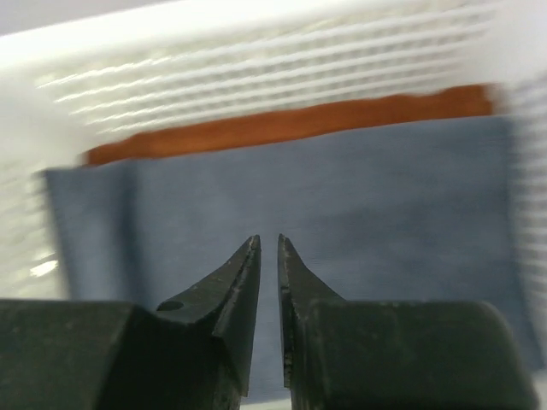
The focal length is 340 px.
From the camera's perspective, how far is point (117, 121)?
0.728ft

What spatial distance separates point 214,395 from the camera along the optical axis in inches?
2.55

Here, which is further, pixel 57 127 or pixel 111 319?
pixel 57 127

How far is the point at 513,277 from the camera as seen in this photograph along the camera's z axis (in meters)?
0.215

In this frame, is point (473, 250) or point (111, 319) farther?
point (473, 250)

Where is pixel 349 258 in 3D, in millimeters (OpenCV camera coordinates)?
(44, 35, 212)

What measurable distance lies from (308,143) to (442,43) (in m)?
0.099

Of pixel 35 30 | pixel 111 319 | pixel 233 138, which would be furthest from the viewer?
pixel 233 138

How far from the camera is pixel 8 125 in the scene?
18.4 centimetres

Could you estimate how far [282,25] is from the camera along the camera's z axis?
0.547 feet

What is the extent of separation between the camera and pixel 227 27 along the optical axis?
162 mm

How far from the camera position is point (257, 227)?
210mm

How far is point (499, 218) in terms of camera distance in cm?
21.0

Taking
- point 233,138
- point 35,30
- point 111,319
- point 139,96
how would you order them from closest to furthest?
point 111,319 < point 35,30 < point 139,96 < point 233,138

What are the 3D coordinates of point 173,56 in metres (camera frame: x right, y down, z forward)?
(-0.056, -0.077, 0.175)

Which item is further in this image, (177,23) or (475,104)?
(475,104)

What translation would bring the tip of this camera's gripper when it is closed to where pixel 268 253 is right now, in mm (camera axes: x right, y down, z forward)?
(-2, 13, 61)

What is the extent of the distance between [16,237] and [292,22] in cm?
19.0

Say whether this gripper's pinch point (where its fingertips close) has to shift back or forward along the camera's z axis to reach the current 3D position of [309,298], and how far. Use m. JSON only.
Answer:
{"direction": "back", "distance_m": 0.068}

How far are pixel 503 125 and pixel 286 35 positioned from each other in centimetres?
14.7

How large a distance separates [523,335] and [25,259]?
0.299 metres

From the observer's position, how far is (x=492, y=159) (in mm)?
209

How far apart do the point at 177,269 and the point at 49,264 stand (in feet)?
0.246

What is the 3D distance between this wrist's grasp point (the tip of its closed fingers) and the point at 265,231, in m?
0.061

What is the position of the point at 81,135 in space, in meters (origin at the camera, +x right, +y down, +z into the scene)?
(-0.132, -0.045, 0.221)

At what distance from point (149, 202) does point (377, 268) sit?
15.2cm

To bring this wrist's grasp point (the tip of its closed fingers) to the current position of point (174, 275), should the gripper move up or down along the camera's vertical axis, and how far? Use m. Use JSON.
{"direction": "down", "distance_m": 0.027}
